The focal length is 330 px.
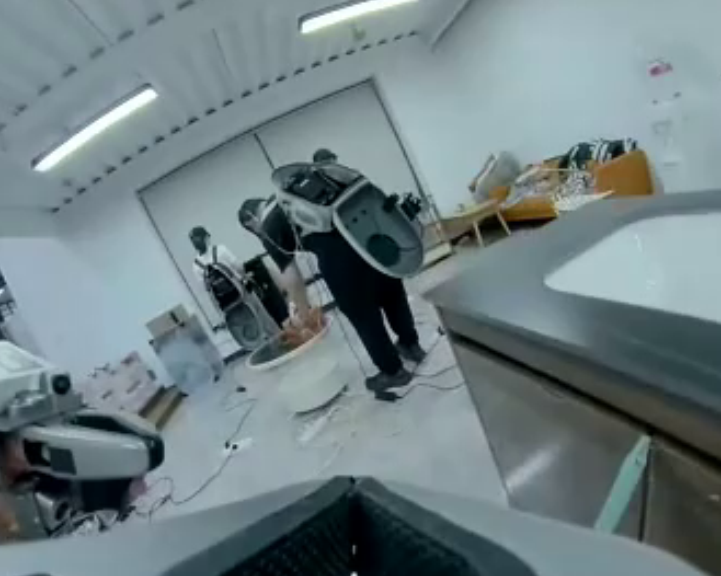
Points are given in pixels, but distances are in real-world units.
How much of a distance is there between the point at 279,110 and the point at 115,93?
82.70 inches

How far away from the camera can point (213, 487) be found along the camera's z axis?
1594 millimetres

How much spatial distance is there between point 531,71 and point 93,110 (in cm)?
435.6

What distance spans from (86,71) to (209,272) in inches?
78.26

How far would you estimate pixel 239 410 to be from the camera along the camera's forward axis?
251.7cm

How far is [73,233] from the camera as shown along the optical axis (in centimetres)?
364.4

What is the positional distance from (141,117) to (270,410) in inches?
130.35

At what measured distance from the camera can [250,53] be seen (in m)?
2.97

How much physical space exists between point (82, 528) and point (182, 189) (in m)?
3.97

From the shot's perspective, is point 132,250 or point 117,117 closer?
point 117,117

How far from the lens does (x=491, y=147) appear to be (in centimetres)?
429.5

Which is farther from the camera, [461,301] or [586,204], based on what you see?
[586,204]

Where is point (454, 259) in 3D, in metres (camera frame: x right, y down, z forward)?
(1.125, -0.349, 3.875)

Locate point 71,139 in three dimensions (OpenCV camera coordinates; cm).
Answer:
(-225.1, -122.8, 199.6)

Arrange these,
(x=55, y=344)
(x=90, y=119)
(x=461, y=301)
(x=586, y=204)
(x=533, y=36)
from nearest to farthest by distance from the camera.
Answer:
(x=461, y=301)
(x=586, y=204)
(x=90, y=119)
(x=533, y=36)
(x=55, y=344)

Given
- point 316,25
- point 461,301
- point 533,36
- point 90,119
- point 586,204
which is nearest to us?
point 461,301

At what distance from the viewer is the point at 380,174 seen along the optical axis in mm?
4457

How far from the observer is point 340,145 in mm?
4331

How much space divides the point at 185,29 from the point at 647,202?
9.420 feet

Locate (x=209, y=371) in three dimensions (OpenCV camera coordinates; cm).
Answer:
(-184.1, 99.3, 369.7)

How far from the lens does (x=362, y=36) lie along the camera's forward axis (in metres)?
3.54

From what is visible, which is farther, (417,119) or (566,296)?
(417,119)

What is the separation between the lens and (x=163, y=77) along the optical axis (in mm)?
2558
